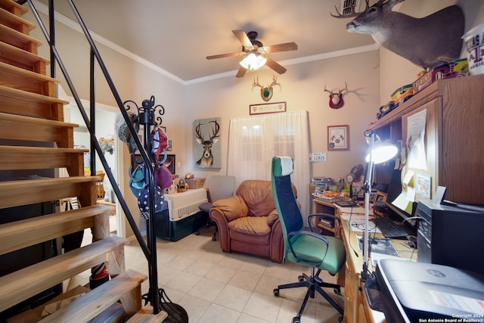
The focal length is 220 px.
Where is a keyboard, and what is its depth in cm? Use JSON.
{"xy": [392, 228], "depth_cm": 134.7}
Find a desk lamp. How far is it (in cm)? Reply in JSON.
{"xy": [373, 159], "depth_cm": 104.2}
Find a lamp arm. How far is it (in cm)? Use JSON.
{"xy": [367, 209], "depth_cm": 94.6}
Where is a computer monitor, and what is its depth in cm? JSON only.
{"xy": [395, 194], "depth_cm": 151.4}
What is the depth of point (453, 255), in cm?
77.6
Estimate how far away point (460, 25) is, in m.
1.157
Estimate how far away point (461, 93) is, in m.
0.884
